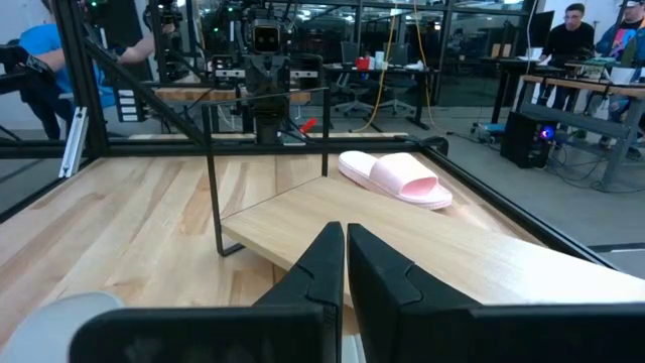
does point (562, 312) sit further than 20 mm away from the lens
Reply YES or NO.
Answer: YES
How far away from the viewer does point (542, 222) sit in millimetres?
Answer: 456
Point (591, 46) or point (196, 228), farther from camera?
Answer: point (591, 46)
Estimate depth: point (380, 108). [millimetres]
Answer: 5160
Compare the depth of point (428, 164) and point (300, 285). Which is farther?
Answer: point (428, 164)
